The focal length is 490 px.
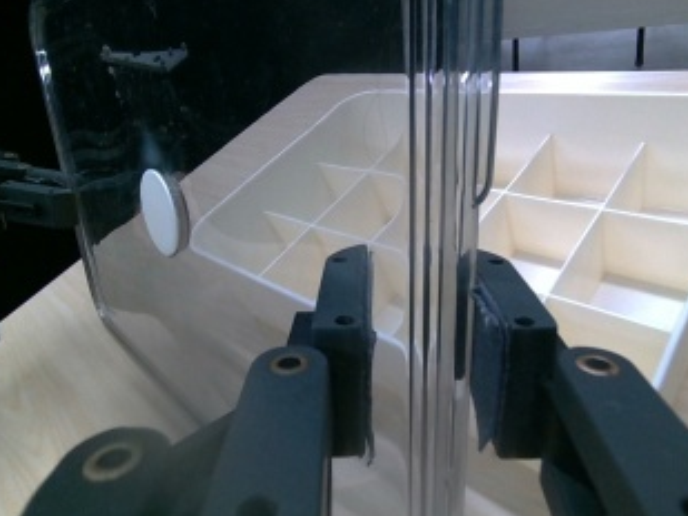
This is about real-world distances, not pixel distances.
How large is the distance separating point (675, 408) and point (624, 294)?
0.07m

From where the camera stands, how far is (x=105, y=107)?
243 mm

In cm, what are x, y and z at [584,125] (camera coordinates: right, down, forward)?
(14.6, -8.0, 28.4)

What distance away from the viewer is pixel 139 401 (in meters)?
0.35

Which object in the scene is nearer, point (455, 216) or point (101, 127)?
point (455, 216)

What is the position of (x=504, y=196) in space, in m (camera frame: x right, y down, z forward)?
(0.095, -0.036, 0.280)

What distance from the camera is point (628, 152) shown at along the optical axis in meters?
0.28

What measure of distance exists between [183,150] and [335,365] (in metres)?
0.16

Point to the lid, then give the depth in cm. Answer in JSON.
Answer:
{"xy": [234, 134], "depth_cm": 18.0}

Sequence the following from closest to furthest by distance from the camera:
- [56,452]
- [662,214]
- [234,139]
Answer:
[234,139], [662,214], [56,452]

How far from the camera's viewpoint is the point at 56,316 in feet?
1.62

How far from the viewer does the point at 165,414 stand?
0.33 m

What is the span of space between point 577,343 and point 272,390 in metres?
0.20

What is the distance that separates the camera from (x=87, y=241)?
31.8cm

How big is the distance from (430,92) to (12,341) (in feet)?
1.81

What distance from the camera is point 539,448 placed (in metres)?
0.08

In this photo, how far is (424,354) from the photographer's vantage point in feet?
0.27

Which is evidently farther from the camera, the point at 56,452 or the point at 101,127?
the point at 56,452
